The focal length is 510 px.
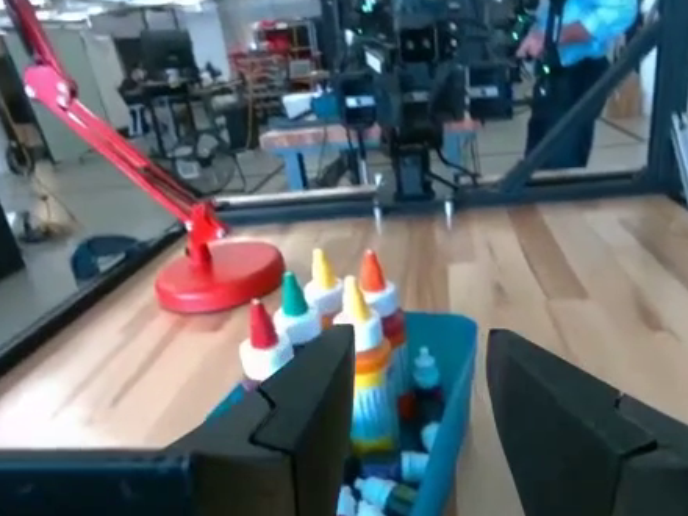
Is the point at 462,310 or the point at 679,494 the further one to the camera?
the point at 462,310

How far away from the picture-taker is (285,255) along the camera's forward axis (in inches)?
25.99

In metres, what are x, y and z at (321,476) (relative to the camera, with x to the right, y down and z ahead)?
(-0.003, 0.031, 0.071)

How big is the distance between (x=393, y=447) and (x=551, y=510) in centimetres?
25.1

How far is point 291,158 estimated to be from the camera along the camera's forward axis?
1.73m

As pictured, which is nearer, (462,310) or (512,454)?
(512,454)

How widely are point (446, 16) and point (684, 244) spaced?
1.171 ft

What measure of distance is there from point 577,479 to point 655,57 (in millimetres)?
752

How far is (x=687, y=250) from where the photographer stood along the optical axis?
0.48 meters

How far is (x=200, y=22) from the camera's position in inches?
143.93

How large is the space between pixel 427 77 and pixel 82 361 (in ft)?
1.52

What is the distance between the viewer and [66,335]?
1.803 feet

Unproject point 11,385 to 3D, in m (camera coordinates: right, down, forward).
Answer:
(-0.296, 0.114, 0.473)

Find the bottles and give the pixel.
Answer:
(335, 318)

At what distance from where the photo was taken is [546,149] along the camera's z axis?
691 mm

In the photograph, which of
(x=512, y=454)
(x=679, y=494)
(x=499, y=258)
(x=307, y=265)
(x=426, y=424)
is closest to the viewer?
(x=679, y=494)

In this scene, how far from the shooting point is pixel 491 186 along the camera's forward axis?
0.73 metres

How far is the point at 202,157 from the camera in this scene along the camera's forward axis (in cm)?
376.3
